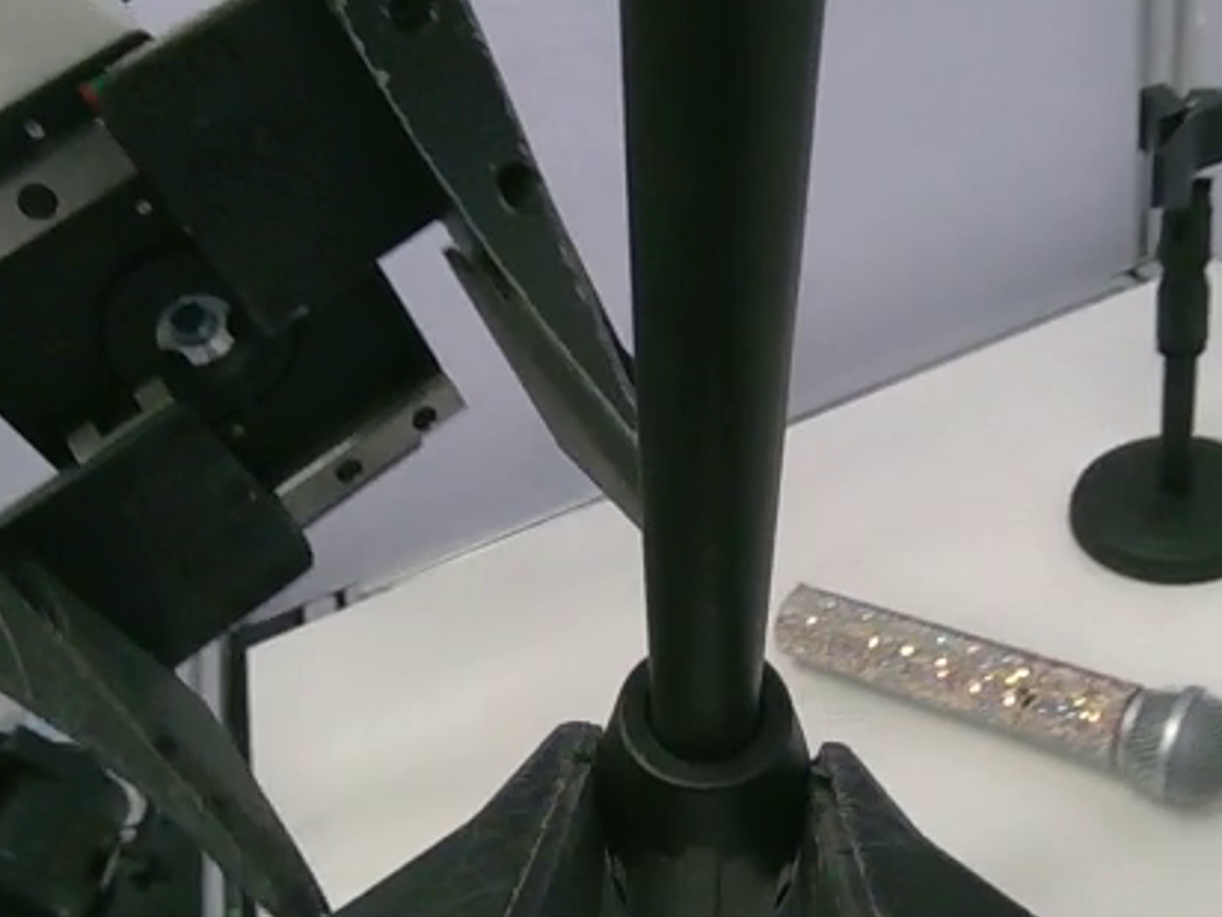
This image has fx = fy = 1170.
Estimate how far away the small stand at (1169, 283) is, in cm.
55.5
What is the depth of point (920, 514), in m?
0.678
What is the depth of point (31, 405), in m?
0.206
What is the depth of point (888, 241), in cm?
80.4
